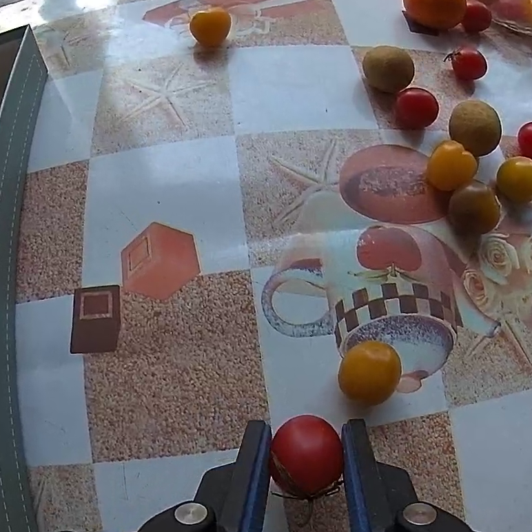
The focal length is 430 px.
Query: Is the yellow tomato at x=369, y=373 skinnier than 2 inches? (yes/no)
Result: Yes
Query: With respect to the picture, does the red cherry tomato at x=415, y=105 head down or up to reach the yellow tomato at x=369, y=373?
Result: Down
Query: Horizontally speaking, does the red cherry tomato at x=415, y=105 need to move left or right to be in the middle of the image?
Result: Left
